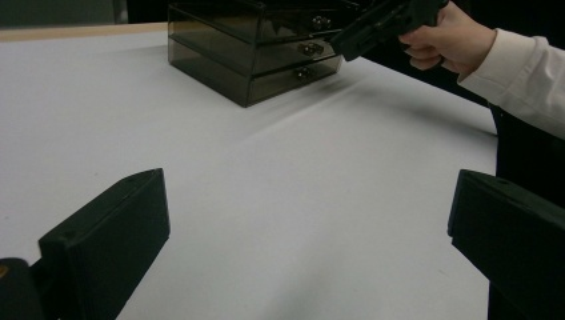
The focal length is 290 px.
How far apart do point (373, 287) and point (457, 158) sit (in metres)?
0.240

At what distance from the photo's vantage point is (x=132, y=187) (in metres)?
0.072

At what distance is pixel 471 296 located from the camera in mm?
194

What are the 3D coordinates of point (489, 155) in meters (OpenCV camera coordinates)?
(0.268, -0.006, 0.372)

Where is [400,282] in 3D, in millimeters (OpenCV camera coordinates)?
(78, 81, 191)

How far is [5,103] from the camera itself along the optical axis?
238 mm

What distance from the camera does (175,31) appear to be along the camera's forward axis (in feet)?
1.098

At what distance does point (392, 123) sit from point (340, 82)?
11.7cm

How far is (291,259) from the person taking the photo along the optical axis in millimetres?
185

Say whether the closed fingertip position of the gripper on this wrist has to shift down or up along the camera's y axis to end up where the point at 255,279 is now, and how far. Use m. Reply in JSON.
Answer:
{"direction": "down", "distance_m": 0.062}

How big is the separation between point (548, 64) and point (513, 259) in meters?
0.382

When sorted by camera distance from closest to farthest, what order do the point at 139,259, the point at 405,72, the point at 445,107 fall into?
the point at 139,259 → the point at 445,107 → the point at 405,72

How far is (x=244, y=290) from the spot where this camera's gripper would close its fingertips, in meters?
0.088

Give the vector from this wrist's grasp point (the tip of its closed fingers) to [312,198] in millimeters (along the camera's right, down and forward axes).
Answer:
(14, 23, 120)

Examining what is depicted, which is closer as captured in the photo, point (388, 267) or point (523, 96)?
point (388, 267)

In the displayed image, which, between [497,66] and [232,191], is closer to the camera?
[232,191]

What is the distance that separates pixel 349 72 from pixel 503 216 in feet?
1.510

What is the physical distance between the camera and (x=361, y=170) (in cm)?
28.1

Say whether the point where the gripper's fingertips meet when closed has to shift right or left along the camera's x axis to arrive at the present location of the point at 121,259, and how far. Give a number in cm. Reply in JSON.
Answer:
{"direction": "left", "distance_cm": 4.6}

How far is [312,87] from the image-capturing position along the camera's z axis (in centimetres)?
41.0

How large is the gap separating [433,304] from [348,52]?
27.5 centimetres

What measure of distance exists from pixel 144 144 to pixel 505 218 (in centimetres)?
23.9

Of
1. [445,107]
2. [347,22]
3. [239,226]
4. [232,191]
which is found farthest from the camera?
[445,107]

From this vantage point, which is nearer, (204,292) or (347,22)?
(204,292)

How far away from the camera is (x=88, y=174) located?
0.201 m

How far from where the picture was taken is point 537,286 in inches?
2.59

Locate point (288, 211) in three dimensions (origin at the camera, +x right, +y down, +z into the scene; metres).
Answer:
(0.004, 0.038, 0.217)
